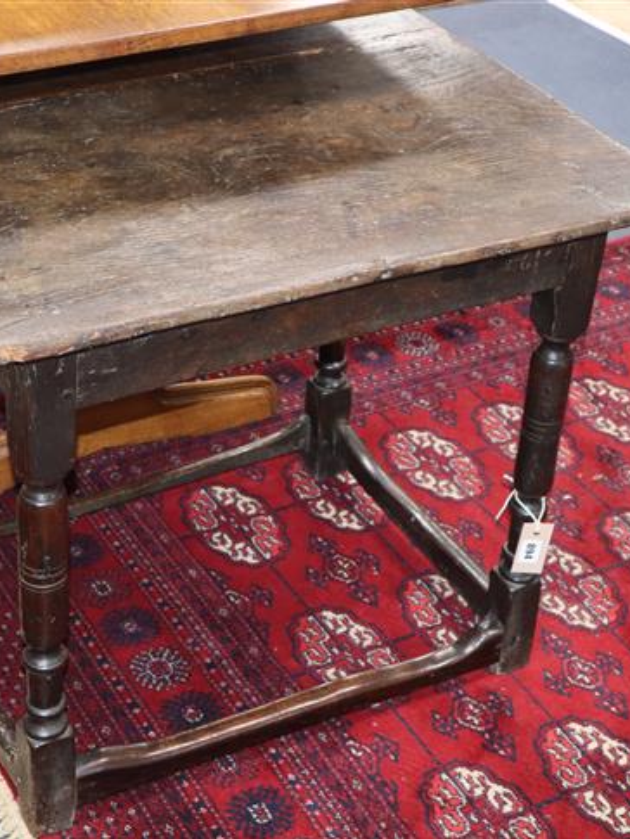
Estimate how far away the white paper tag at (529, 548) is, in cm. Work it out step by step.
Edges: (539, 521), (525, 575)
True span ≈ 8.0 cm
Apparent span = √((539 − 525)² + (575 − 521)²) = 56 px
Focal length ≈ 1590 px
Distance from the camera = focal length × true span / apparent span = 1590 × 8.0 / 56 = 227.1 cm
